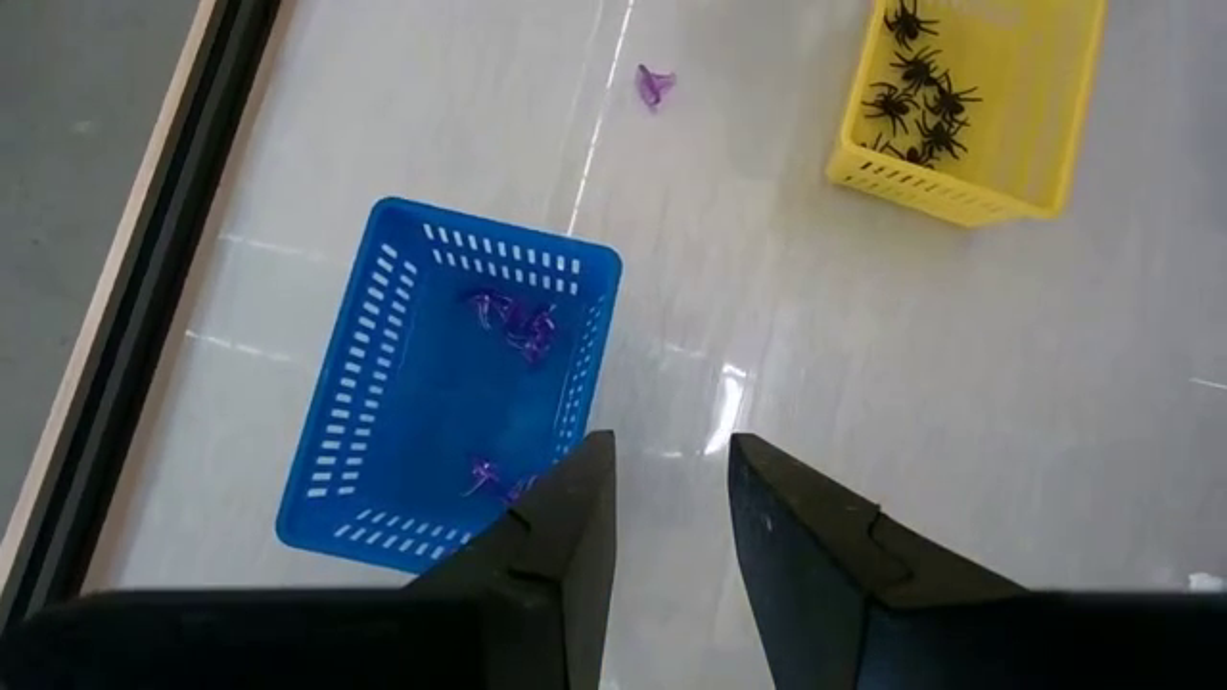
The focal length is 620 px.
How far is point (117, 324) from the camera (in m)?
0.30
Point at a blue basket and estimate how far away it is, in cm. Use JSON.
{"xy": [432, 399], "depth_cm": 31.4}
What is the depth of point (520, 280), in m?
0.32
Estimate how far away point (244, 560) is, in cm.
30.1
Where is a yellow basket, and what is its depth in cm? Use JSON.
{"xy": [1020, 45], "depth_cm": 35.4}
